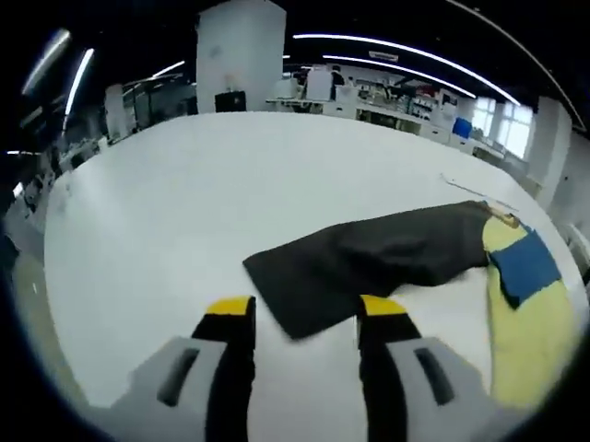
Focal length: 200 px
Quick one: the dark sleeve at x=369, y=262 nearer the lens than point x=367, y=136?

yes

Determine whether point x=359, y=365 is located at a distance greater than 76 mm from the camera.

yes

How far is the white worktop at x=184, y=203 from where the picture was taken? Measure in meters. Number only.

0.244

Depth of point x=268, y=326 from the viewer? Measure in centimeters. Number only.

12.4

